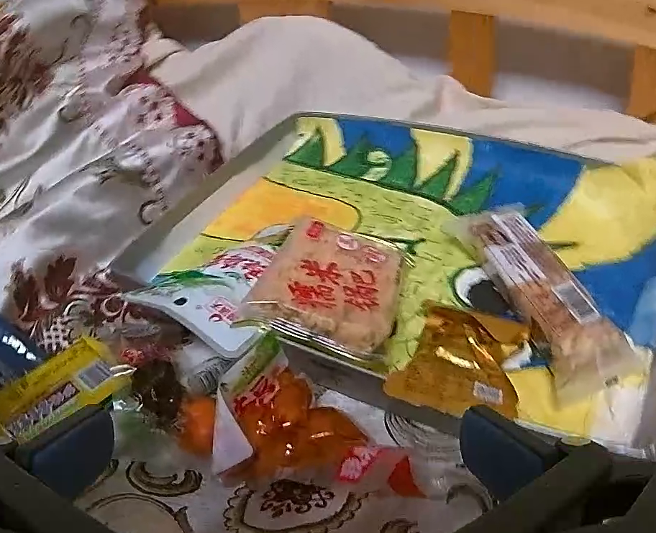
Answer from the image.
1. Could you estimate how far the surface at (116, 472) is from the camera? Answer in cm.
25.2 centimeters
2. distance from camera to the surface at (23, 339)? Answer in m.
0.311 meters
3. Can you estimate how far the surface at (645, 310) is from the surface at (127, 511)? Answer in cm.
30.6 centimeters
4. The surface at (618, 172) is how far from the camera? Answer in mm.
372 millimeters
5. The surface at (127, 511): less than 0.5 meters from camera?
Yes
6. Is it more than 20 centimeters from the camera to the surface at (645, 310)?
Yes
